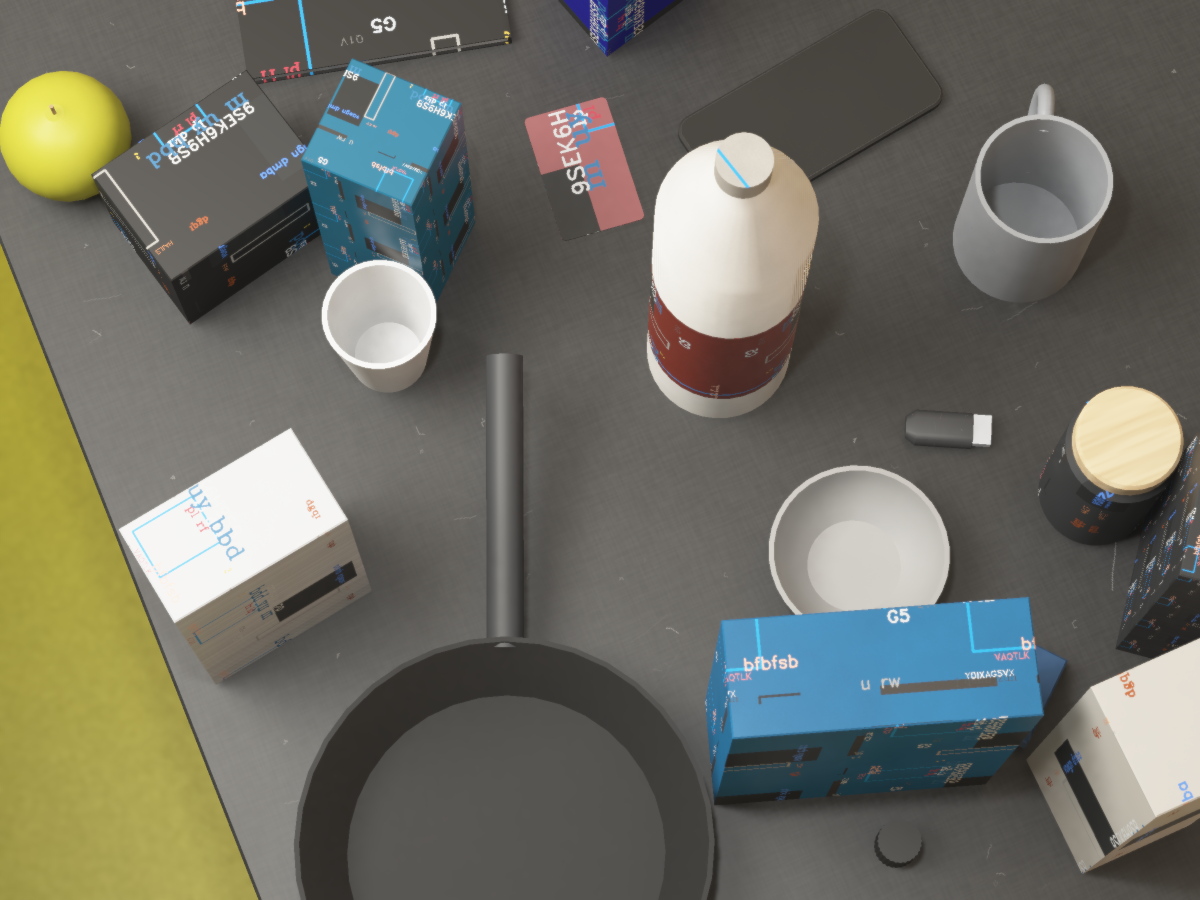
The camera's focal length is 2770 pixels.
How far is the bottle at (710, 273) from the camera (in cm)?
155.5
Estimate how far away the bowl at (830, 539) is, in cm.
165.3
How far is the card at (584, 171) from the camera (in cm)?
183.2
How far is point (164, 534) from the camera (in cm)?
150.1
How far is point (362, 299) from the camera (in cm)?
167.4
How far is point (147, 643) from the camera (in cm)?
258.4
